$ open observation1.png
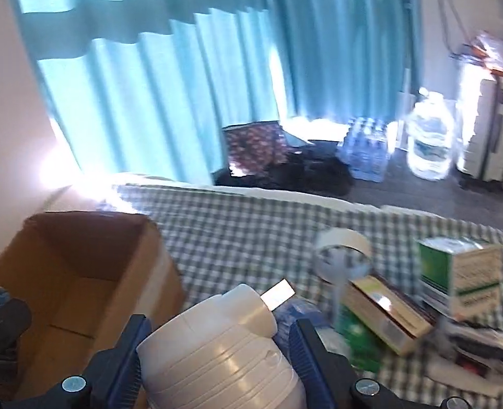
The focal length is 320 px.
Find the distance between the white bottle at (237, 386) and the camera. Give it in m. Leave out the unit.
0.08
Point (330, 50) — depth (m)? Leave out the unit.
1.81
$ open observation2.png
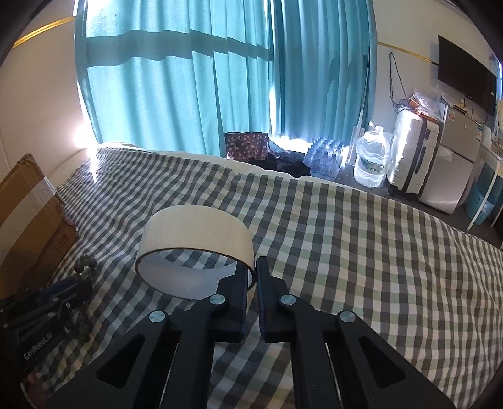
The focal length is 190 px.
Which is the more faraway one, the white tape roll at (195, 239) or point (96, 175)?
point (96, 175)
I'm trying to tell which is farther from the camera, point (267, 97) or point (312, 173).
point (267, 97)
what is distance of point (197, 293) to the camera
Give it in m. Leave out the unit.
0.13
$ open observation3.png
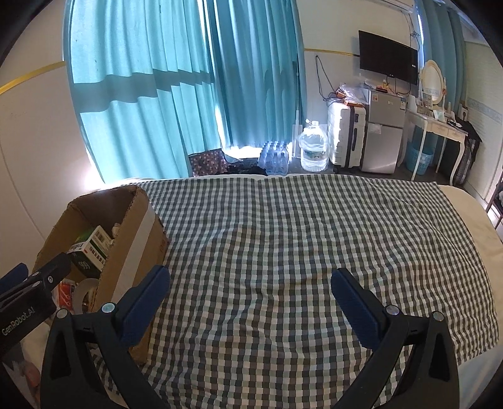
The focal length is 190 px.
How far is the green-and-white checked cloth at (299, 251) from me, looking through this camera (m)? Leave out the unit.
0.34
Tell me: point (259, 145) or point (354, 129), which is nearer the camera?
point (354, 129)
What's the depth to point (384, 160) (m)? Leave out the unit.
1.48
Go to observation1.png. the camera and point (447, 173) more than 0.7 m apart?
yep
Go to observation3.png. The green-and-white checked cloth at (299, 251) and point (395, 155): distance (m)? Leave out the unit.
1.80
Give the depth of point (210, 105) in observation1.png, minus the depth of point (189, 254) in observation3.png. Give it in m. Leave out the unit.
1.00
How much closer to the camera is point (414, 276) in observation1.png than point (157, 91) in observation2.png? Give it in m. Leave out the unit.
0.31
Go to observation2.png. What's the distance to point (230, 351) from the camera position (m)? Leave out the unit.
0.11
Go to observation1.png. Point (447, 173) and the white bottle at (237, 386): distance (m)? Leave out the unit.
1.85
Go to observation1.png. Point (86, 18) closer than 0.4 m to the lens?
nope
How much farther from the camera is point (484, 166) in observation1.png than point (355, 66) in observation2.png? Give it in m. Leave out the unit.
0.28
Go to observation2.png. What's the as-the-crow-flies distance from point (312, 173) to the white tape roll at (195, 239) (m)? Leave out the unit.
1.35
